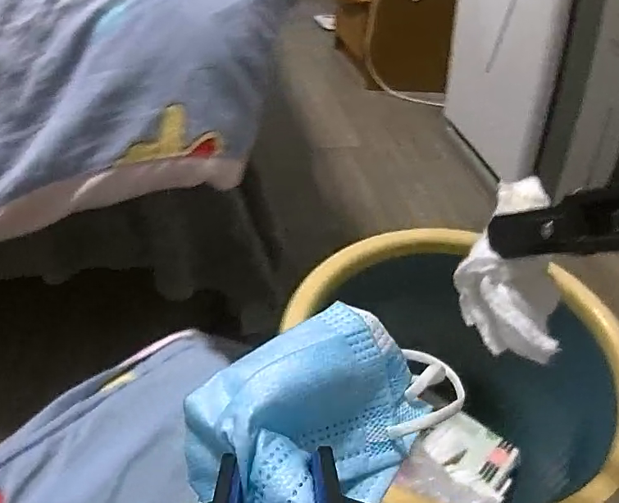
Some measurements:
Distance of the point at 276,131 from the lens?
Answer: 1.168 meters.
Say how far the point at 509,207 is from the point at 276,131.
Answer: 1.002 meters.
What's the depth to the point at 367,28?
Answer: 1.310 meters.
Okay, the point at 32,443 versus the point at 273,197: which one's closer to the camera?
Answer: The point at 32,443.
